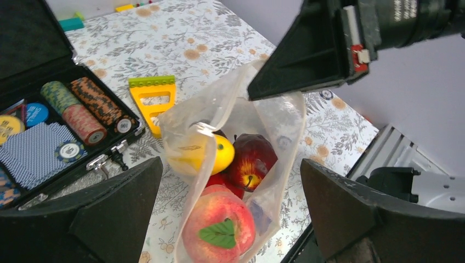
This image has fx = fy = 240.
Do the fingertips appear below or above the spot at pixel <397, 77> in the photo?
below
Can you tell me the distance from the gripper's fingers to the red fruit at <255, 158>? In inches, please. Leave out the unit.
6.5
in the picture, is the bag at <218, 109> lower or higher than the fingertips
higher
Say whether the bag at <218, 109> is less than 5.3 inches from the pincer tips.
yes
